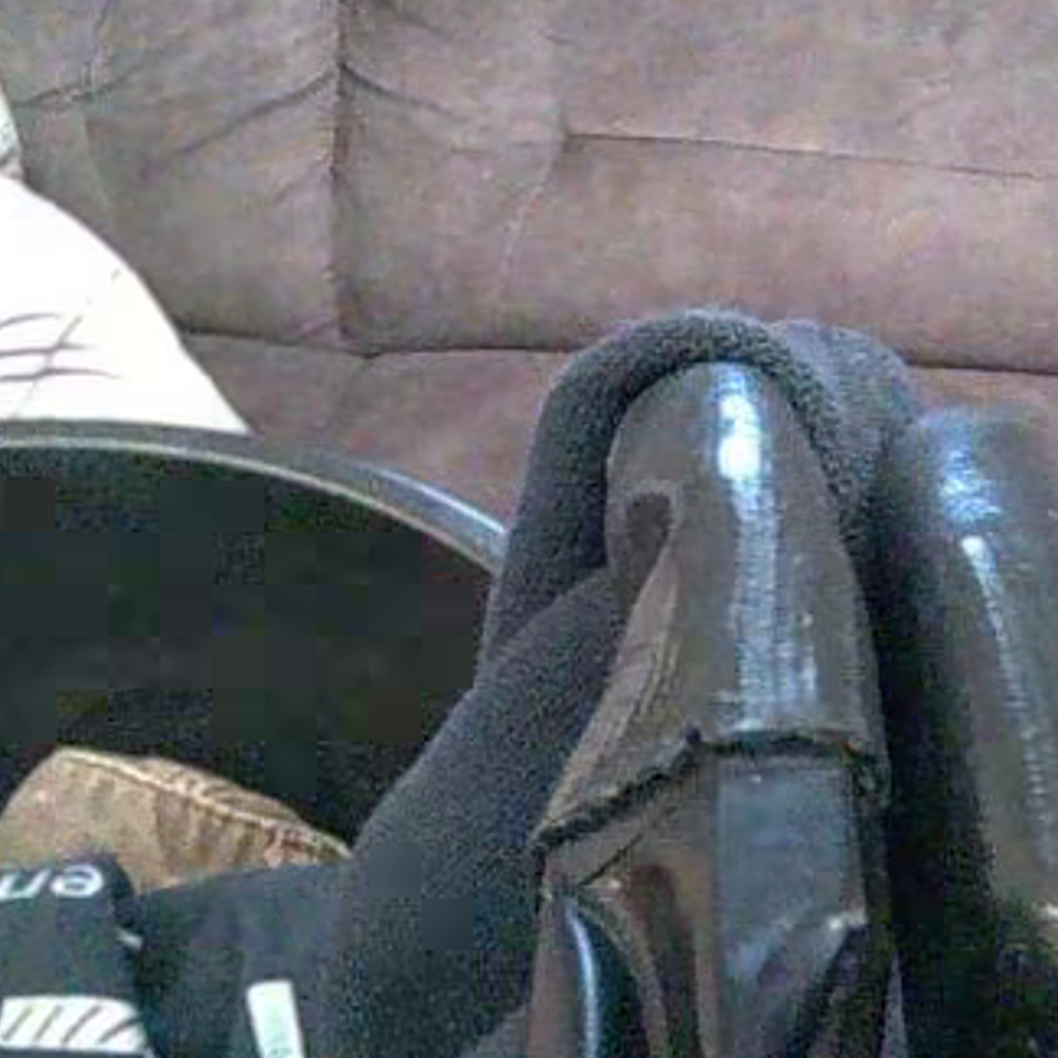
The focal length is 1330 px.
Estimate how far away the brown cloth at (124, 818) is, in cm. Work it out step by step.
Actual size ≈ 7.7 cm
Edges: (4, 812), (320, 829)
Size in the image = √((320 − 4)² + (829 − 812)²) = 316 px
Depth = focal length × actual size / size in the image = 1330 × 7.7 / 316 = 32.4 cm
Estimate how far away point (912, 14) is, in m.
0.766
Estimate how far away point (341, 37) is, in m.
0.821
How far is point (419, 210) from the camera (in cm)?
83.1
